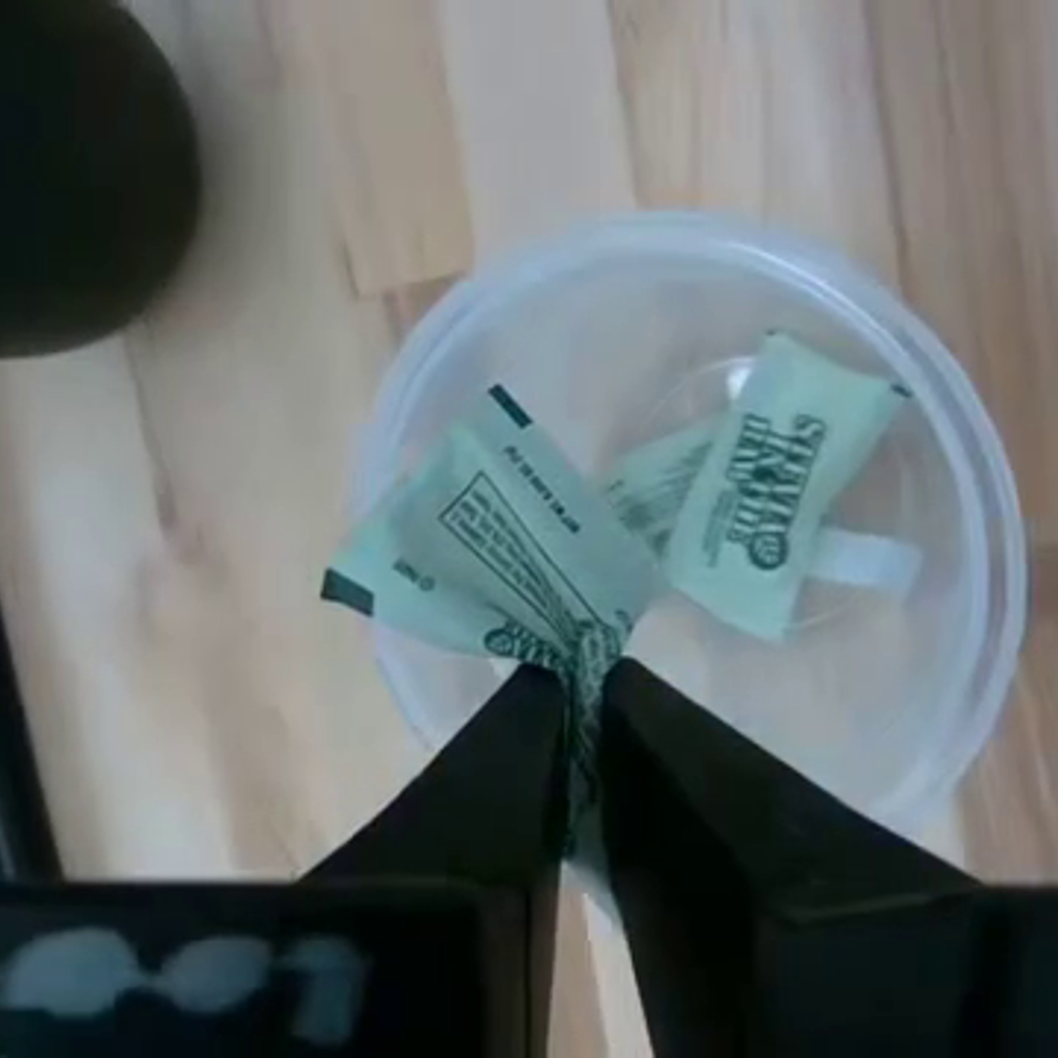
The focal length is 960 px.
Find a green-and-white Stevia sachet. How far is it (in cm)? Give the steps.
Pixel: (803, 424)
Edges: (708, 608), (834, 366)
Span in the image = √((834 - 708)² + (608 - 366)²) = 273 px
Physical span ≈ 5.9 cm
Distance from the camera = focal length × physical span / span in the image = 960 × 5.9 / 273 = 20.7 cm
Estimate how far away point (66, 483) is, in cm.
33.2
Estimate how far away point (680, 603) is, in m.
0.234
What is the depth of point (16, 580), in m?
0.355
